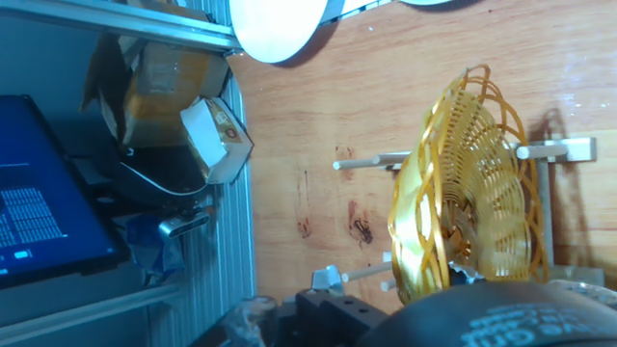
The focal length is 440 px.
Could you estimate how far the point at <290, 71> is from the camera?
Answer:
61.2cm
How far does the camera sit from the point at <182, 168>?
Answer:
73.7cm
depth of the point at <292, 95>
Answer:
61.2cm
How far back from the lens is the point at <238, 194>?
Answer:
71.6cm
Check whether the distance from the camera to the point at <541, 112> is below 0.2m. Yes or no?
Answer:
no
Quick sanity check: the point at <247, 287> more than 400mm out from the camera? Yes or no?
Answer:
yes
